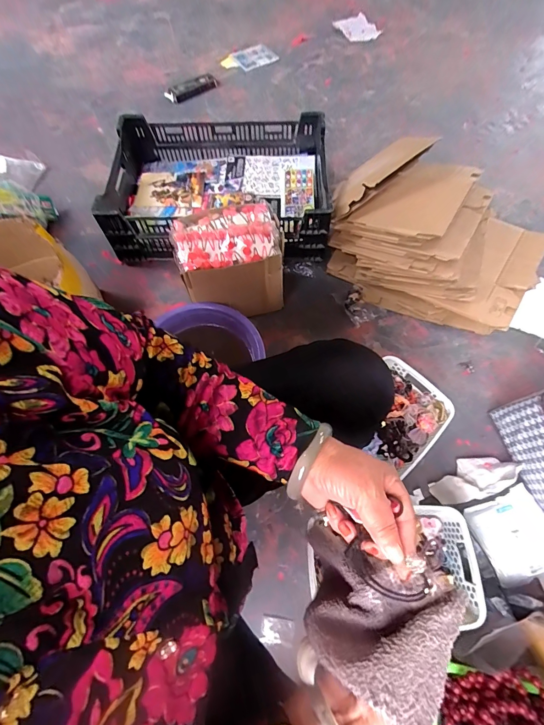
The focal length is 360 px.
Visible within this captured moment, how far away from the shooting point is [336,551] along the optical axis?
1.266 feet

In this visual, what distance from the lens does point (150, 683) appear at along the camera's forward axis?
0.674 ft

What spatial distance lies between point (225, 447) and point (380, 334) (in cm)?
70.9

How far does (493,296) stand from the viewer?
0.886 metres

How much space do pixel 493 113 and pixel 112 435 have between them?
1.723 meters

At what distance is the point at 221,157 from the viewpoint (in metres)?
1.117

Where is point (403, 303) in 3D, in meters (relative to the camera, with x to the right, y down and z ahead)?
(0.349, -0.158, 0.942)

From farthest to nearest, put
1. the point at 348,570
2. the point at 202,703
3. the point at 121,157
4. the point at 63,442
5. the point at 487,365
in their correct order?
the point at 121,157 > the point at 487,365 > the point at 348,570 > the point at 202,703 > the point at 63,442

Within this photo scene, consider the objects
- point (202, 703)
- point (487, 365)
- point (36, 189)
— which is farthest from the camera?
point (36, 189)

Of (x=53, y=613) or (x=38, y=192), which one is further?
(x=38, y=192)

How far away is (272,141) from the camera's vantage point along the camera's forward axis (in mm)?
1078

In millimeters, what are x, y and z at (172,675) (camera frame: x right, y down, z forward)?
(-61, 192, 218)

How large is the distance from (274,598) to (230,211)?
0.824 meters

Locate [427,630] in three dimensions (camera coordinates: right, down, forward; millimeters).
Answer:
(118, 203, 269)

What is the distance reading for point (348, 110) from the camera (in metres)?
1.292

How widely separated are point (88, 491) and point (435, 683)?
0.282m

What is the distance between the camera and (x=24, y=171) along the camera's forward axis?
1.335 metres

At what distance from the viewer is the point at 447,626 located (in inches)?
10.70

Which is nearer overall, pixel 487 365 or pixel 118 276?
pixel 487 365

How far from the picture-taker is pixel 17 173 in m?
1.354

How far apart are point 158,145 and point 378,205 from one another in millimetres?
703

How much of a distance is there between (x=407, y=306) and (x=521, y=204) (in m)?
0.583

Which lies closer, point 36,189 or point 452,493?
point 452,493
